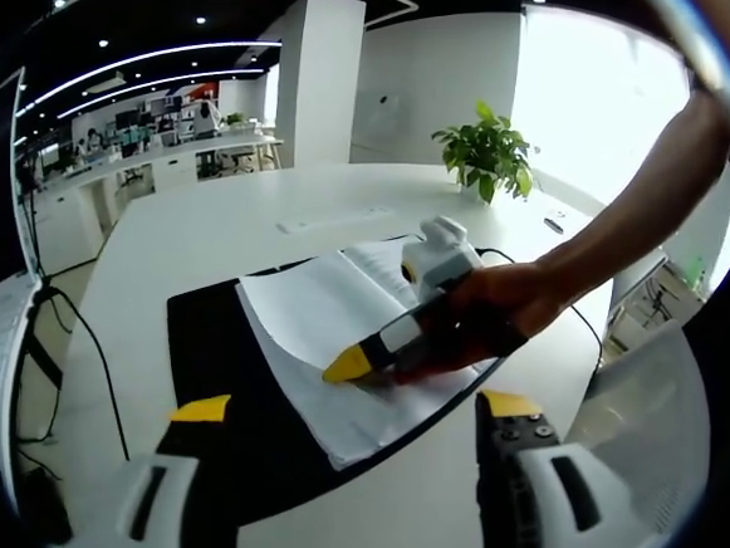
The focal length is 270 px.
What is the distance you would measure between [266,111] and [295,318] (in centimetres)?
680.4

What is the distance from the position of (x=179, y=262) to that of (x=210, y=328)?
0.199 meters

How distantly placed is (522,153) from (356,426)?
988mm

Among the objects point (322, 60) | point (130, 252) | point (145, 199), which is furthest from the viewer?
point (322, 60)

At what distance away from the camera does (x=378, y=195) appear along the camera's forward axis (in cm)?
79.0

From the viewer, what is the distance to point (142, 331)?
253 millimetres

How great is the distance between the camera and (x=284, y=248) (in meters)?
0.466

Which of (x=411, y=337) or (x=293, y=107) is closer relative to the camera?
(x=411, y=337)

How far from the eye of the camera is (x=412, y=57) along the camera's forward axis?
7.859ft

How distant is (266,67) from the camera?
495.0 cm

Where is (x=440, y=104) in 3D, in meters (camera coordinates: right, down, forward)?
(0.849, -1.866, 2.418)

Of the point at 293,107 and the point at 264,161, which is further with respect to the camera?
the point at 264,161

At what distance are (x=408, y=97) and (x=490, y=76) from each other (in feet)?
3.545

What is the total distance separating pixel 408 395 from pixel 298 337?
0.140 metres

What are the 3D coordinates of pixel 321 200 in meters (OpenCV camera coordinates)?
(-0.120, -0.202, 0.703)

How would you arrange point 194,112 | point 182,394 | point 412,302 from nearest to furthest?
point 182,394 → point 412,302 → point 194,112

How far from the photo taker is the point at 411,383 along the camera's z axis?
0.253 m

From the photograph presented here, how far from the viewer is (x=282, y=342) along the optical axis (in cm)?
28.4

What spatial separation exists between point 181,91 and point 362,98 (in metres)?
5.290

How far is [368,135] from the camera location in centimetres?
328.2

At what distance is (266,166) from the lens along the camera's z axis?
3.400 m

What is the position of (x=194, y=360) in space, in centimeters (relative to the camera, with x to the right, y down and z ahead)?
(-19.1, 9.6, 24.1)

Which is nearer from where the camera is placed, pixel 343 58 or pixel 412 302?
pixel 412 302
